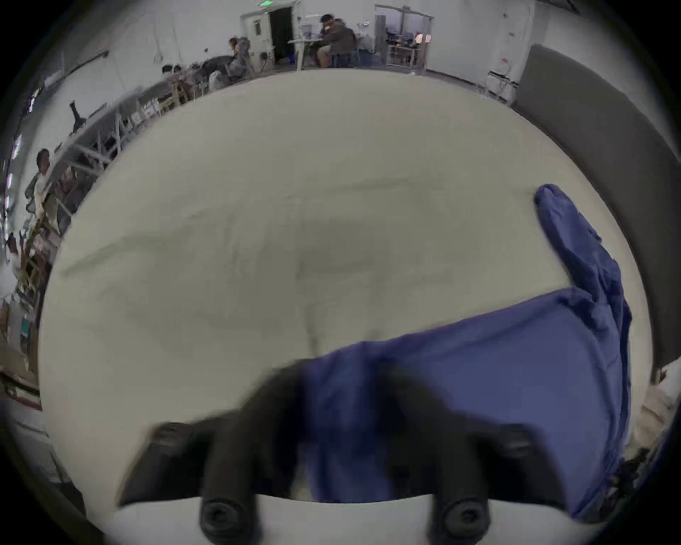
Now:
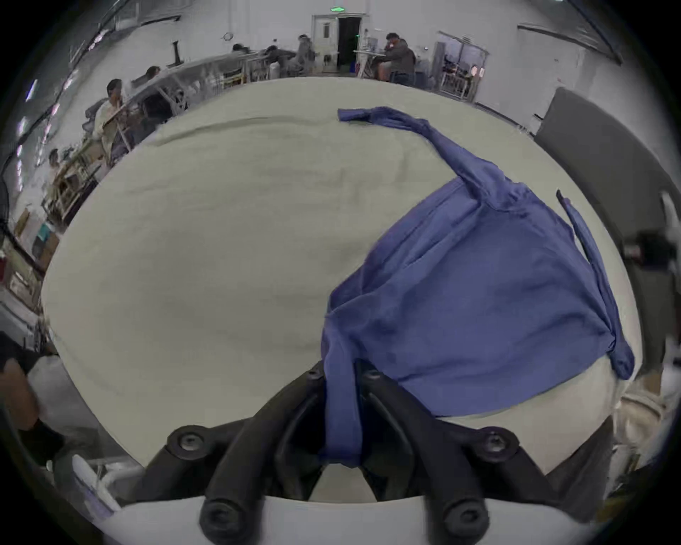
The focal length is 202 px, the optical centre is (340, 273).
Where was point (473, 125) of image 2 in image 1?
[449, 117]
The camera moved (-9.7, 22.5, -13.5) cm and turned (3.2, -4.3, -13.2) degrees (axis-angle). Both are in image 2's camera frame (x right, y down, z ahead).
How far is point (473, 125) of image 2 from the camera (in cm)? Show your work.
Match in image 1: (449, 117)
Lens distortion: too large to triangulate
Depth ≈ 45.4 cm
